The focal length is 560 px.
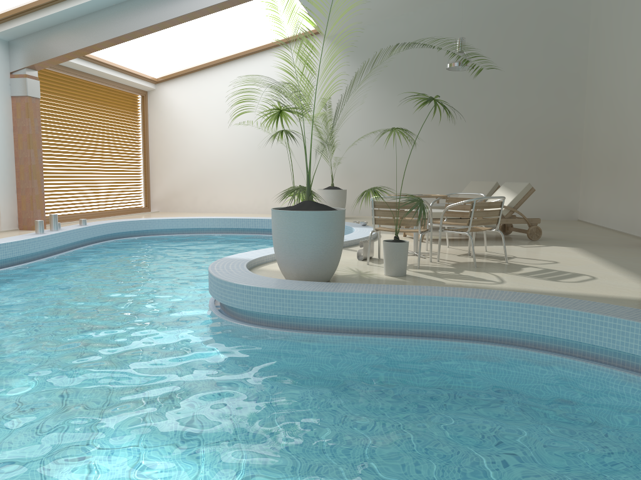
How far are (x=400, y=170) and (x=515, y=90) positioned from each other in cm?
303

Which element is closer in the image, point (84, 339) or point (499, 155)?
point (84, 339)

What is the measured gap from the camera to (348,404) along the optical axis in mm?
2910

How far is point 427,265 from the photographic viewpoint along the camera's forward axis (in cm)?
585

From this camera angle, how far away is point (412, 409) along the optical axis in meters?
2.86

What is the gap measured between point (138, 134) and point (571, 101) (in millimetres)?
10192

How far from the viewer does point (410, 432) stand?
2.60 m

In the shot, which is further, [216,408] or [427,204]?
[427,204]

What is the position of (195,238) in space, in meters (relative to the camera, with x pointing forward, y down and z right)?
(10.53, -0.03, -2.37)

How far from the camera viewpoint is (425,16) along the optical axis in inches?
489

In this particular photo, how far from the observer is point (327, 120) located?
12.4 m

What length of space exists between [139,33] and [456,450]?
8.22m

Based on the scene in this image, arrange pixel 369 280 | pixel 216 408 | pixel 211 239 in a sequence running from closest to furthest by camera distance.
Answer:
pixel 216 408, pixel 369 280, pixel 211 239

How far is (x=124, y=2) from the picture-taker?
27.9 feet

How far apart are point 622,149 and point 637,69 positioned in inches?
52.6

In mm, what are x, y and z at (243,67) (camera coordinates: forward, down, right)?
(13319, -4138, -1855)

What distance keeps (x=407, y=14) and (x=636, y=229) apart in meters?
6.83

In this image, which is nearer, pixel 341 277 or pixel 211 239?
pixel 341 277

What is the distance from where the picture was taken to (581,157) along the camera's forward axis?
12.1 m

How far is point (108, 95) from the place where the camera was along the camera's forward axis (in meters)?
12.6

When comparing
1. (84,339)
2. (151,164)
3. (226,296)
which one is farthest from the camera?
(151,164)

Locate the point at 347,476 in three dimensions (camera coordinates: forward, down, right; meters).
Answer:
(2.21, 0.94, 0.11)

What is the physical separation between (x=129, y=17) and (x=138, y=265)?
3.97 meters
